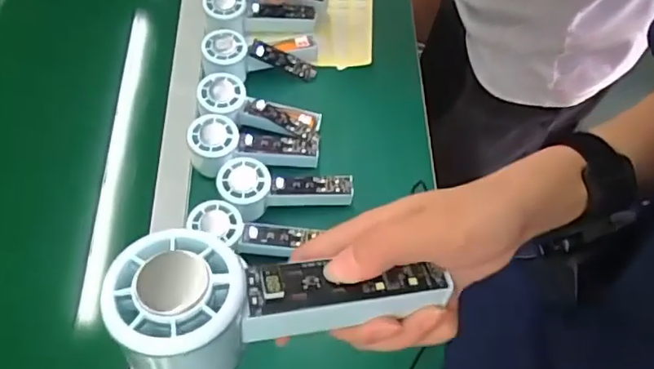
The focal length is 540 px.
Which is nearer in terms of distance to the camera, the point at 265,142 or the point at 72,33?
the point at 265,142

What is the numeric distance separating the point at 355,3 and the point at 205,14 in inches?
8.88

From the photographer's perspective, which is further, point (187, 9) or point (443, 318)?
point (187, 9)

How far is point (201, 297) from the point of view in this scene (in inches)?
8.81

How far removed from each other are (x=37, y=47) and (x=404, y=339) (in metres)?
1.048

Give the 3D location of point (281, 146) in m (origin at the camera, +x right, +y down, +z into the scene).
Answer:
(-0.053, -0.045, 0.642)

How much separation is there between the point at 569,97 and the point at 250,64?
1.378 feet

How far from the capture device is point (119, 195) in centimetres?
78.1

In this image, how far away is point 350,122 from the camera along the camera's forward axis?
0.772 metres

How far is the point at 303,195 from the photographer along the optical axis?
24.22 inches

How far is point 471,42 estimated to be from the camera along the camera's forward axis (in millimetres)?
765

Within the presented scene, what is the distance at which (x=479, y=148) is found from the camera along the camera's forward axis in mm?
749

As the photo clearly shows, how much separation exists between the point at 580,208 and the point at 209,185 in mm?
441

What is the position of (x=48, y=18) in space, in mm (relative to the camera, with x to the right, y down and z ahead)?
(-532, -317, 1036)

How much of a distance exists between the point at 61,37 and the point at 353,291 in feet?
3.358

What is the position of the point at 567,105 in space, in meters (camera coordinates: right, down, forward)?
(0.320, -0.105, 0.724)

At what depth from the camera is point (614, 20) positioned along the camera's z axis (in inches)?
24.70

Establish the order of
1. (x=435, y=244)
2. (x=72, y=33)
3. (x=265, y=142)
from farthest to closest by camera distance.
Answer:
(x=72, y=33) > (x=265, y=142) > (x=435, y=244)

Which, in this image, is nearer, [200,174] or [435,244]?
[435,244]

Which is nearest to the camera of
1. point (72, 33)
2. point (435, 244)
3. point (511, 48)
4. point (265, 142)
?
point (435, 244)

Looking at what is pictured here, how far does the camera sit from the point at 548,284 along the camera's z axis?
1.059 ft

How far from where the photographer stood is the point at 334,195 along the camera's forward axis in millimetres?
618

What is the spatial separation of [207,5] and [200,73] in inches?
3.80
